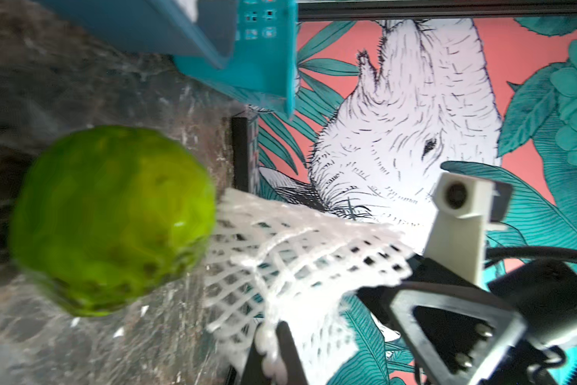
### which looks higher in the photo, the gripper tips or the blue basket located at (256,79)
the blue basket located at (256,79)

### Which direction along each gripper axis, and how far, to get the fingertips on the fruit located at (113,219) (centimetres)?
left by 4.8; up by 4.4; forward by 0.4

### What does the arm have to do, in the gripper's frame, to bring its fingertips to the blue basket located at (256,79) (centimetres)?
left by 1.2; up by 6.9; forward by 15.0

